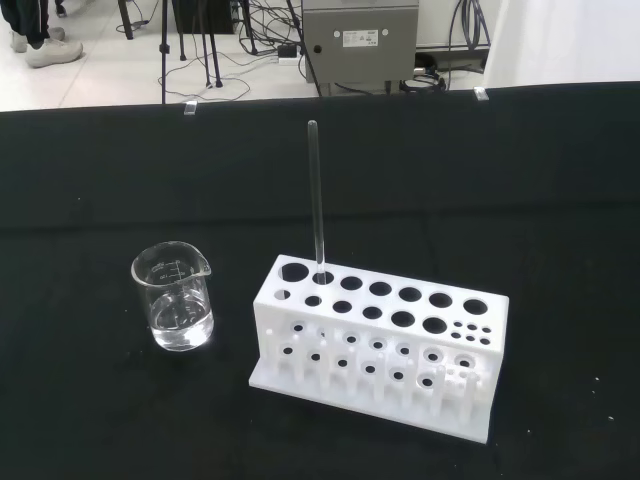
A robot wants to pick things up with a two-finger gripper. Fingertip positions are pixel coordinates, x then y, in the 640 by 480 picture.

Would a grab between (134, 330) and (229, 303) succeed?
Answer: No

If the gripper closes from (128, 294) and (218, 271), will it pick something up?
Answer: Yes

